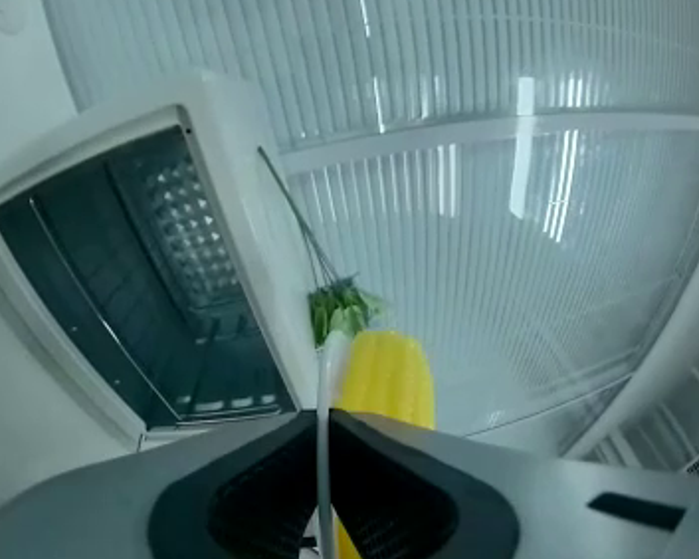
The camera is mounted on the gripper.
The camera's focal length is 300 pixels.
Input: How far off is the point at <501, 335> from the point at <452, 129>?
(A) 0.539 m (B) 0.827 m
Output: A
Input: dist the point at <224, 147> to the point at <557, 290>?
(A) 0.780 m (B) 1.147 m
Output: A
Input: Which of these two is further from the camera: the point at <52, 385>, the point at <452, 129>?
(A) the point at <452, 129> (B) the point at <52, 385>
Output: A
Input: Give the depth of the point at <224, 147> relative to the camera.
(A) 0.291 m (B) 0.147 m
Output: B
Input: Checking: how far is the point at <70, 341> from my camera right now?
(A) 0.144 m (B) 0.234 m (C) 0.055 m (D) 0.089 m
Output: B
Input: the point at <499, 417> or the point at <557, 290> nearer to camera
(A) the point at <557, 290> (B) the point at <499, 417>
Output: A
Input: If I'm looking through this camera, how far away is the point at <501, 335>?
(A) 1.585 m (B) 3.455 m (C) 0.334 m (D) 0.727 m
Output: D
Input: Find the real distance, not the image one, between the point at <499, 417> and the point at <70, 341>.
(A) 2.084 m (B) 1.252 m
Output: B
